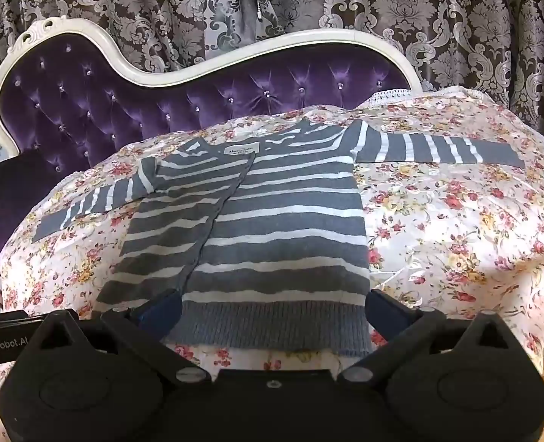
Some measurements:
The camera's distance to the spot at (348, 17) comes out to 22 in.
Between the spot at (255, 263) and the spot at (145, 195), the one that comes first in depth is the spot at (255, 263).
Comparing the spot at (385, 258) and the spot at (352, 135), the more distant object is the spot at (352, 135).
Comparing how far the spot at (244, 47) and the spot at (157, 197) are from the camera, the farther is the spot at (244, 47).
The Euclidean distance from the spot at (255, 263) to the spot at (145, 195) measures 10 in.
